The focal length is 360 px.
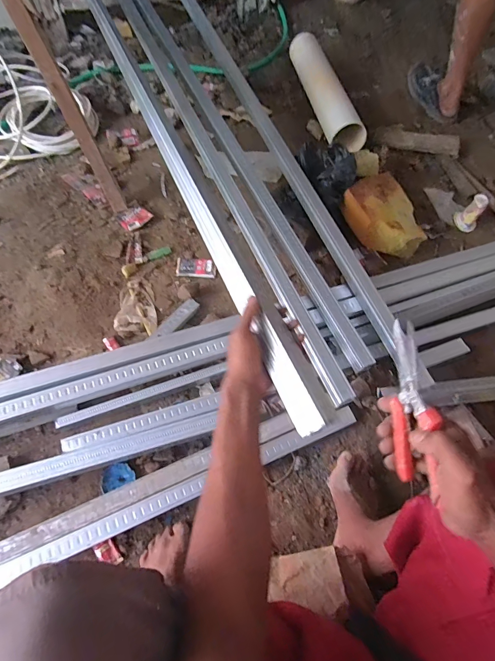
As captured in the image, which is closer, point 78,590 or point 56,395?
point 78,590

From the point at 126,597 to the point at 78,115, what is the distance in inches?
39.16

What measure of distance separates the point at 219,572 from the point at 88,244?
0.936 meters

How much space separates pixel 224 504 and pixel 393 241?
0.818 meters

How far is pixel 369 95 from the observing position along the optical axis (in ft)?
4.608

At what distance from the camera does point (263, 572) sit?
32.8 cm

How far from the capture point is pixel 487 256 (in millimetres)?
1019

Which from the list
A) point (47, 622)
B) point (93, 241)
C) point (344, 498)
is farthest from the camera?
point (93, 241)

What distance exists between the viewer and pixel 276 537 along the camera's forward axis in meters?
0.641

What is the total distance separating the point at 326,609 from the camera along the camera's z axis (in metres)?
0.477

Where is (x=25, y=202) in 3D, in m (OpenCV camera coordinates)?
(-0.675, -0.389, 1.075)

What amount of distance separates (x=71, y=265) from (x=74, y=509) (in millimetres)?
616

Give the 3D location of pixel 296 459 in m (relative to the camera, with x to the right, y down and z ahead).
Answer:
(0.099, 0.260, 0.721)

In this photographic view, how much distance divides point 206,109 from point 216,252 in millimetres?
750

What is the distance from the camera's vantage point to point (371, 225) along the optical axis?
3.052ft

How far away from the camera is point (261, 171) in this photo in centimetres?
115.4

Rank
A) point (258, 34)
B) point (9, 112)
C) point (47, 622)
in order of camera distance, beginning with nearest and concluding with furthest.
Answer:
point (47, 622) → point (9, 112) → point (258, 34)

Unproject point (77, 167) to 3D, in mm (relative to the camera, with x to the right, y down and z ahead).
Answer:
(-557, -533, 1163)

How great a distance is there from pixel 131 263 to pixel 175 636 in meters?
0.873

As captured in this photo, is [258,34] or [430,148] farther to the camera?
[258,34]

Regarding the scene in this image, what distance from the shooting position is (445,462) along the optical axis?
293 millimetres

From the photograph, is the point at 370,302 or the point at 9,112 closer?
the point at 370,302

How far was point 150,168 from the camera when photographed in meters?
1.162
